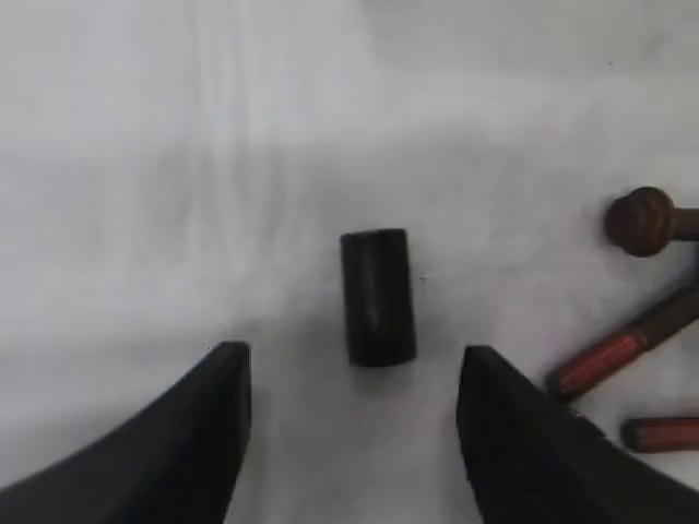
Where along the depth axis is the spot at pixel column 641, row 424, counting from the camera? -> Somewhere near 15.8 cm.
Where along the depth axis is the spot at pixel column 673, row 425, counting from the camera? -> Somewhere near 15.8 cm.
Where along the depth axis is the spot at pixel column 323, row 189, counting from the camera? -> Somewhere near 15.1 cm.
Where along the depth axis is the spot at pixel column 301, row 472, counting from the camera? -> Somewhere near 14.3 cm.
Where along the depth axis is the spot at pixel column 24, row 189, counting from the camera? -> Somewhere near 13.6 cm.
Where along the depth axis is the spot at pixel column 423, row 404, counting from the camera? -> Somewhere near 15.1 cm.
